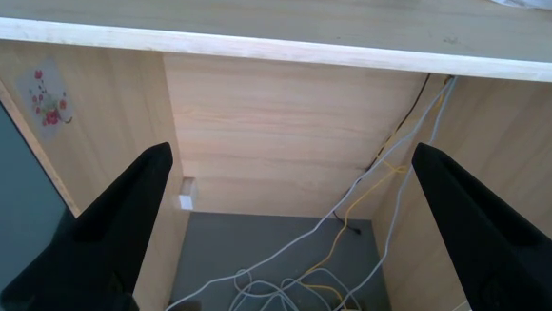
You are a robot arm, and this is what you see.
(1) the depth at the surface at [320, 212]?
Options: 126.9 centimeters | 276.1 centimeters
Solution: 126.9 centimeters
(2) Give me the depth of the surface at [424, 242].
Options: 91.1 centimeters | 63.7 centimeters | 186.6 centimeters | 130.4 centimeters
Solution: 91.1 centimeters
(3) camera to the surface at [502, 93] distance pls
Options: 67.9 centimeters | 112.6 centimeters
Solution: 67.9 centimeters
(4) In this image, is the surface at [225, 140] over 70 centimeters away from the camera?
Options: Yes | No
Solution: Yes
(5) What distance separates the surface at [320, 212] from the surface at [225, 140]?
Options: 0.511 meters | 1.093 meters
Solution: 0.511 meters
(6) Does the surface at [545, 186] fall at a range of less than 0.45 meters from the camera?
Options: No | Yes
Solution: No
